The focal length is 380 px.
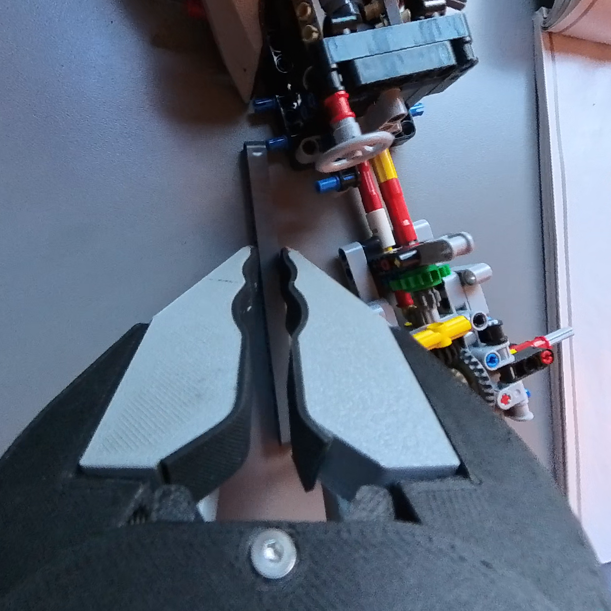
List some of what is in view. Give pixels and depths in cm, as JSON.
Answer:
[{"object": "thin grey flat plate", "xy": [261, 207], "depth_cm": 14.9}, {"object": "chassis", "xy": [398, 68], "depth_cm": 11.8}]

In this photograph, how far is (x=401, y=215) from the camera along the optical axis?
14.6 centimetres

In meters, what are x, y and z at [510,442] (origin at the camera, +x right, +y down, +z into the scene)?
(0.036, 0.024, 0.073)

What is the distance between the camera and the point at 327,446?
0.070m

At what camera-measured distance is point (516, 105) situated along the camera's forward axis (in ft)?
0.646

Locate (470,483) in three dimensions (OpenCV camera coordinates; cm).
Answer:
(2.6, 2.8, 6.6)

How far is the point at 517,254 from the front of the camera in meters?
0.196

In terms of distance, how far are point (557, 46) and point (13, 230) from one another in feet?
0.866

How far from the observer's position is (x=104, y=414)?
7.0 centimetres

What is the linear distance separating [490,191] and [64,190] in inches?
7.31

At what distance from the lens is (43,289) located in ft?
0.416

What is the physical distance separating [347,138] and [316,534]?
102 millimetres

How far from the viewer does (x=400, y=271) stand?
0.475 ft

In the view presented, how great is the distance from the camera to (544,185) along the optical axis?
0.201 meters

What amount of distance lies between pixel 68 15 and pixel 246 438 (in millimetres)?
163
